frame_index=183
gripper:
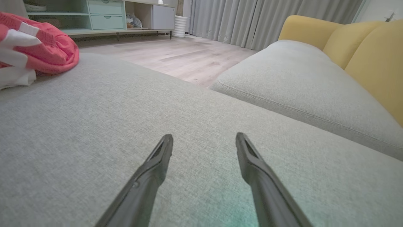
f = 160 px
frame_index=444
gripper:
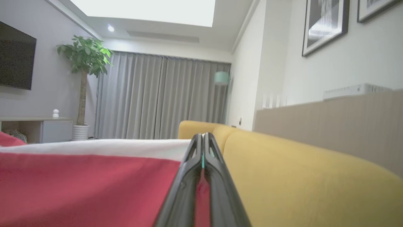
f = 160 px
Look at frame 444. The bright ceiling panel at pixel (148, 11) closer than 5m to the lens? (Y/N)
Y.
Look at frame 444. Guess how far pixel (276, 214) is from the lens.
0.45m.
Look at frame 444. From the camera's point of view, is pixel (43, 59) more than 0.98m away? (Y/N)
Y.
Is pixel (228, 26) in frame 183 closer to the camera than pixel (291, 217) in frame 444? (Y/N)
N.
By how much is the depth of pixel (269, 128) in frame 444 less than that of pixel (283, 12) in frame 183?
1.43m.
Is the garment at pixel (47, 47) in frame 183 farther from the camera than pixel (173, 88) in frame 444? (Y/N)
N.
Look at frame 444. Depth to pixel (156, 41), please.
3.48m.
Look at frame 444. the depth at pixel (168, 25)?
2.90m.
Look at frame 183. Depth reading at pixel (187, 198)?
0.11m.
